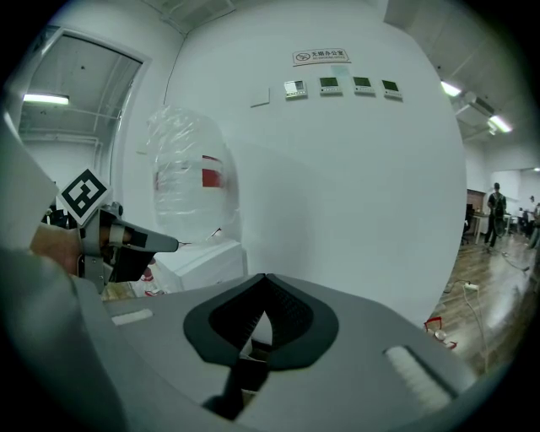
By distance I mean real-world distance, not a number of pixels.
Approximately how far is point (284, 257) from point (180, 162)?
46.7 cm

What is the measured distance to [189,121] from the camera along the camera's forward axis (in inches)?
12.05

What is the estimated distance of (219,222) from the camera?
1.430ft

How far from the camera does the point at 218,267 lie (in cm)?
37.2

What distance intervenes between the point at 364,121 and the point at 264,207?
47.2cm

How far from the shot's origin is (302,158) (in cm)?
40.3

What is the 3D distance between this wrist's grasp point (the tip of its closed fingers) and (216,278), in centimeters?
34.1

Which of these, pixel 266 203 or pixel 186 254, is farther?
pixel 266 203

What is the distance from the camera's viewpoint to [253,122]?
0.439 meters

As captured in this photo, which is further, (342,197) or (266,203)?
(266,203)

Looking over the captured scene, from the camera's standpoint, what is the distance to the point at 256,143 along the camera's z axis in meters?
0.447

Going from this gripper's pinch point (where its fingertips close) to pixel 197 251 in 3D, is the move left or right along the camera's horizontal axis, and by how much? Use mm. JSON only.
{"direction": "left", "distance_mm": 218}

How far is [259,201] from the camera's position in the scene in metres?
0.476

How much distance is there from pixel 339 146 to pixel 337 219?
24.2cm

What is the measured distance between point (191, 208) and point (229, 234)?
228mm

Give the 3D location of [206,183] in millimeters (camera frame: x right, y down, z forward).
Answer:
(-191, -96, 356)

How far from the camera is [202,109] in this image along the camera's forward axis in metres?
0.513

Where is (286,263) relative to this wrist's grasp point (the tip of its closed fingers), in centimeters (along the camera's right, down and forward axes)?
(7.1, 13.3, 36.7)

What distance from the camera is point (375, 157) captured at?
0.322 metres

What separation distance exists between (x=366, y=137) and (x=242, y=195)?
1.618 feet

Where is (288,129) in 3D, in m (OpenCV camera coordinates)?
(0.068, -0.306, 0.402)

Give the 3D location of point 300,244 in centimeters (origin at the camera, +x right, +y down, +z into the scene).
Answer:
(11.1, 10.3, 44.5)

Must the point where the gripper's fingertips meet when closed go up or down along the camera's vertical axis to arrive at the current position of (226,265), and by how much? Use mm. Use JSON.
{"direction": "down", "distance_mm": 118}

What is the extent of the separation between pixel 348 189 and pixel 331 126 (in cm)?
21.9
